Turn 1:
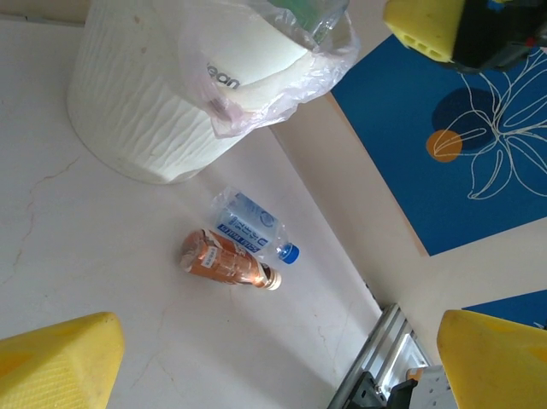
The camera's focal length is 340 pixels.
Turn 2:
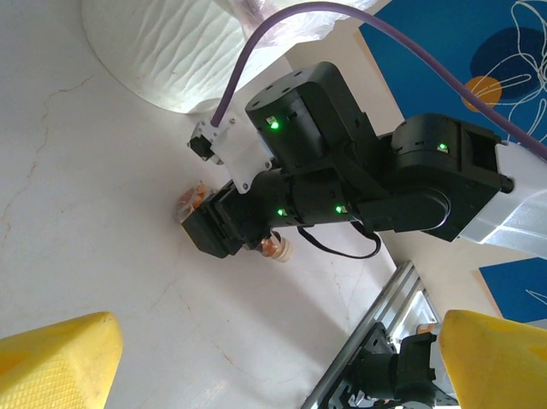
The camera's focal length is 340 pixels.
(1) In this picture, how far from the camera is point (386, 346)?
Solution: Looks like 22.8 inches.
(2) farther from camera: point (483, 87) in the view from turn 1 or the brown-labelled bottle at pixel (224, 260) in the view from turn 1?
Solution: Point (483, 87) in the view from turn 1, by depth.
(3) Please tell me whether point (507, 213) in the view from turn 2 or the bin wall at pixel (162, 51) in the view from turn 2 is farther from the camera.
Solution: Probably the bin wall at pixel (162, 51) in the view from turn 2.
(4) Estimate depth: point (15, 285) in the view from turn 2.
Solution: 11.1 inches, roughly.
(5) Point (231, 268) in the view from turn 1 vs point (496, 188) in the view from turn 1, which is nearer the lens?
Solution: That's point (231, 268) in the view from turn 1.
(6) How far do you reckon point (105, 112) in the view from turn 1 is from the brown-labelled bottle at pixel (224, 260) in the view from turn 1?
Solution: Approximately 8.9 inches.
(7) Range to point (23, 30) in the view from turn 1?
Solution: Roughly 17.8 inches.
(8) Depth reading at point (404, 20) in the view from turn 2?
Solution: That's 24.1 inches.
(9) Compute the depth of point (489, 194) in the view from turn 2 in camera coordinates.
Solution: Around 8.3 inches.
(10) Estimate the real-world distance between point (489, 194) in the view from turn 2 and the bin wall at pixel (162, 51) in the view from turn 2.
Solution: That's roughly 13.2 inches.
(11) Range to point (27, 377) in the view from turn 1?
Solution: The camera is 2.4 inches from point (27, 377) in the view from turn 1.
